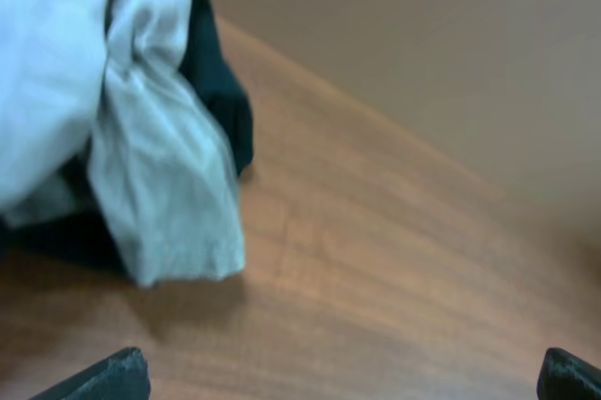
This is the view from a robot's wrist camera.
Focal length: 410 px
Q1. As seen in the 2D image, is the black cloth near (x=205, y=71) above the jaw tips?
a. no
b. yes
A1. b.

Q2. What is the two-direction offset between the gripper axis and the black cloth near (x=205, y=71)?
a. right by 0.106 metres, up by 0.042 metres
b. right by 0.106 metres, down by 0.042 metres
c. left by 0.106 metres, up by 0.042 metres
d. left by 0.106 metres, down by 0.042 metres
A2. c.

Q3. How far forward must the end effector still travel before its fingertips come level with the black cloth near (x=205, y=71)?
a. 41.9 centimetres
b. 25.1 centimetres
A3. b.

